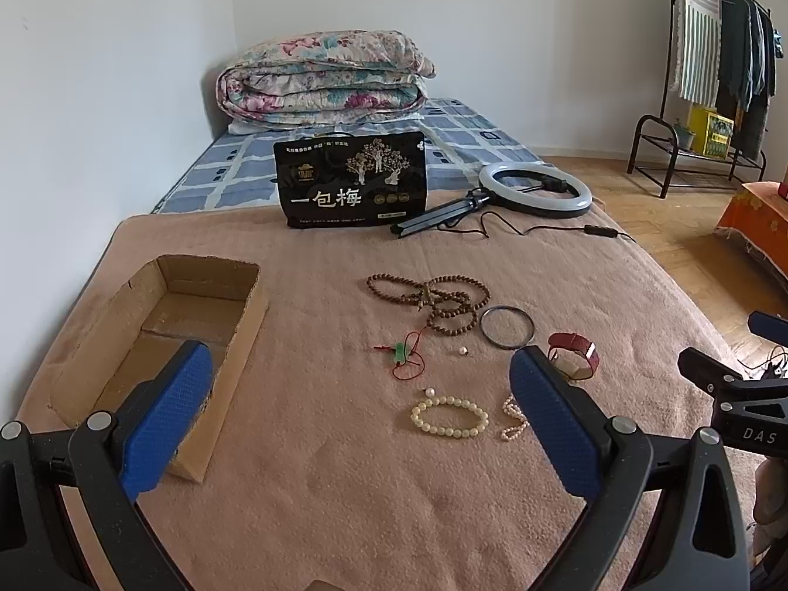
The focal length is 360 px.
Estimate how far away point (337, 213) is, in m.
0.587
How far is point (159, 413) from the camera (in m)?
0.074
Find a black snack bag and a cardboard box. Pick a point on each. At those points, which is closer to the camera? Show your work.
Black snack bag: pixel (338, 178), depth: about 56.3 cm
Cardboard box: pixel (178, 297), depth: about 44.8 cm
Comparison: 44.8 < 56.3
Closer to the camera: cardboard box
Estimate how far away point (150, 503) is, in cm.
22.1
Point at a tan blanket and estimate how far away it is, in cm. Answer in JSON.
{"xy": [321, 482], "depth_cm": 25.6}
